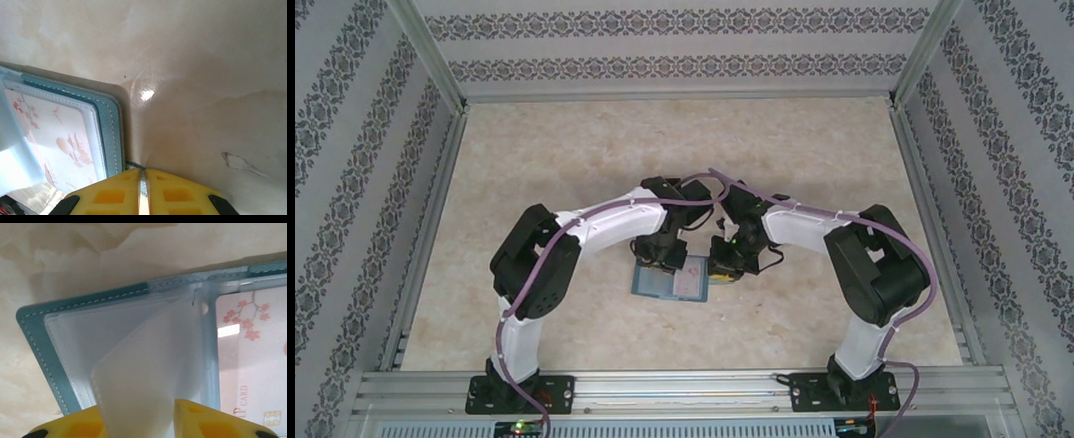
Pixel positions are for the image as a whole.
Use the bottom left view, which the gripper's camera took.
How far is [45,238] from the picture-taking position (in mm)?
92

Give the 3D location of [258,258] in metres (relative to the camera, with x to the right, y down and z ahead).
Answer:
(0.047, -0.030, 0.086)

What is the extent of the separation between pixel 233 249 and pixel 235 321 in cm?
3.1

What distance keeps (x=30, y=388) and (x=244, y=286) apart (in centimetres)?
13.6

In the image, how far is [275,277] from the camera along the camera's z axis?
86mm

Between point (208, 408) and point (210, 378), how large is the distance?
3.1 cm

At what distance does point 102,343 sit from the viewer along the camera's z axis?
0.359 ft

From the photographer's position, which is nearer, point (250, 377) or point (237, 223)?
point (237, 223)

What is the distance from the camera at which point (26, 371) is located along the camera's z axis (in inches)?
5.13

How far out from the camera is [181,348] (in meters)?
0.092

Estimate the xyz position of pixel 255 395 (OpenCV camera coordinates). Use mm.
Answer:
(58, 34, 109)

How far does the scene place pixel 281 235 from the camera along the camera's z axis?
0.081 meters

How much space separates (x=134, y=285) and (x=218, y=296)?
0.037 metres

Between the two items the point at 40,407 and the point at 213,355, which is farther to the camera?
the point at 40,407

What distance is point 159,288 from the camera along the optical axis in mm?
95

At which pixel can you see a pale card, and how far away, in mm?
(273, 361), 99 mm

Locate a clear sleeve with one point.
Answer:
(148, 378)

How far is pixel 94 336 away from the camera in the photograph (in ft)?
0.355
